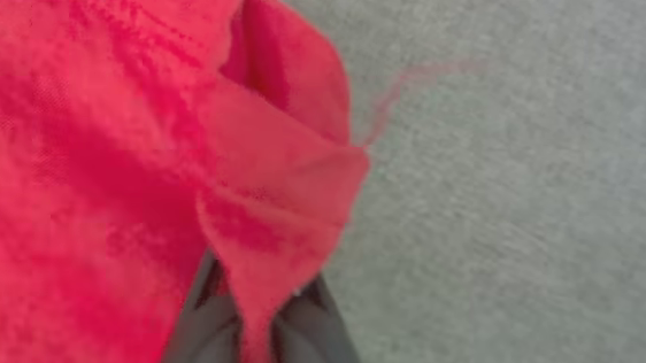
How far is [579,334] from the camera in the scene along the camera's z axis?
0.16m

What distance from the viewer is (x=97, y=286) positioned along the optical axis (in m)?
0.13

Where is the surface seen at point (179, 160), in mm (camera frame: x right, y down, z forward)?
(-35, -5, 132)

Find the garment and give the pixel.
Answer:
(276, 174)

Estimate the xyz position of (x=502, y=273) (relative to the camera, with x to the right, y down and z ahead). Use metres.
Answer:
(0.047, 0.024, 0.156)

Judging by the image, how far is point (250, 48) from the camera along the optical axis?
0.14 m

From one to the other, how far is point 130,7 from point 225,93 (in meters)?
0.03

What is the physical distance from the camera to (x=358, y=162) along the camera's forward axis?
0.480 ft

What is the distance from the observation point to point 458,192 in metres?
0.15

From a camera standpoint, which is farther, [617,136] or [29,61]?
[617,136]

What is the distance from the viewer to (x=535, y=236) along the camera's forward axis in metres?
0.16

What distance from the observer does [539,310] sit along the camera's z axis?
0.16 meters

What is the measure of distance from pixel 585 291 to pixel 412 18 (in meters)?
0.09

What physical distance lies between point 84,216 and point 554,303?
0.411 ft

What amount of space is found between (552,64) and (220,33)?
0.09 metres

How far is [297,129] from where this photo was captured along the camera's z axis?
0.14m
